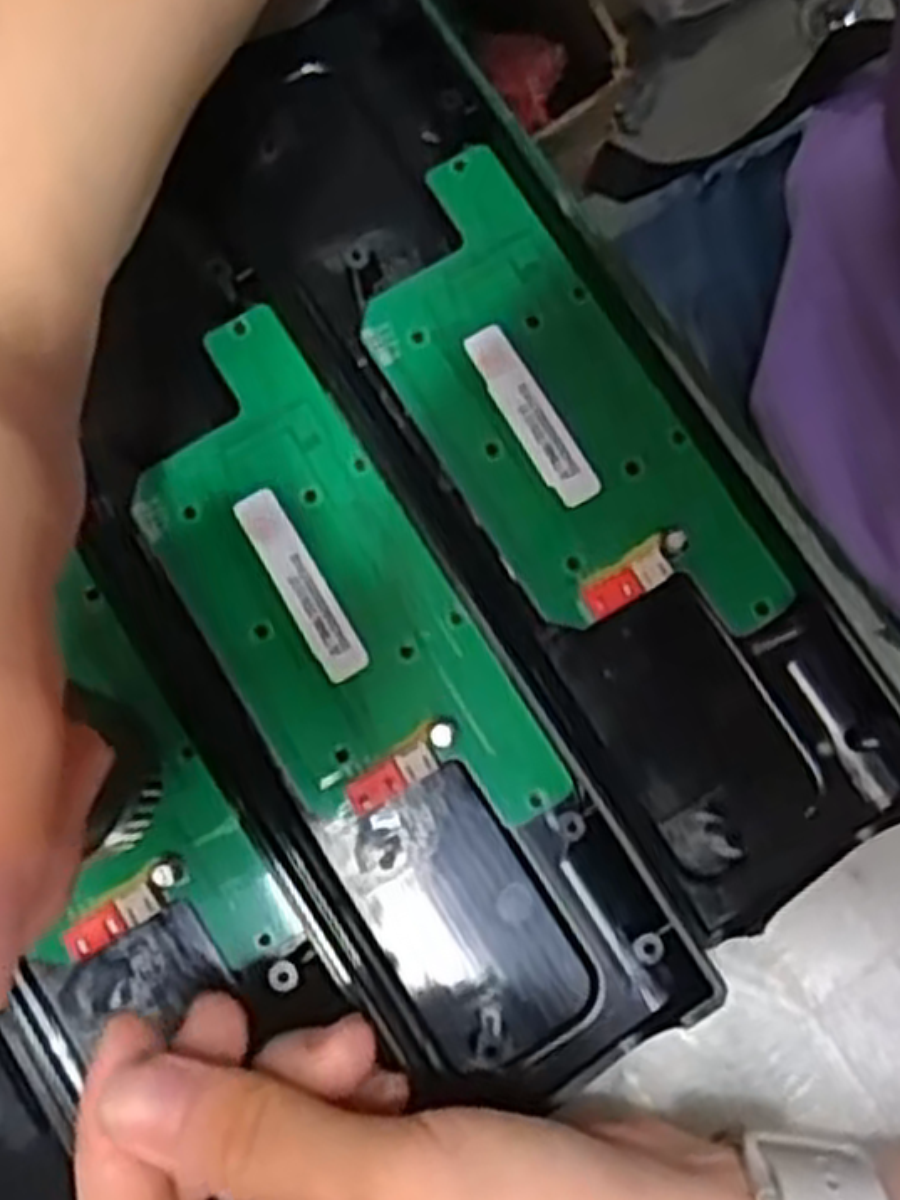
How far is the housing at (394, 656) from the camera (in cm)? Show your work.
Edge pixels: (160, 207), (646, 1038)
Real span ≈ 22.6 cm
Apparent span = sqrt((646 - 160)^2 + (1038 - 207)^2) = 963 px
Focal length ≈ 1240 px
Depth = focal length * real span / apparent span = 1240 * 22.6 / 963 = 29.1 cm
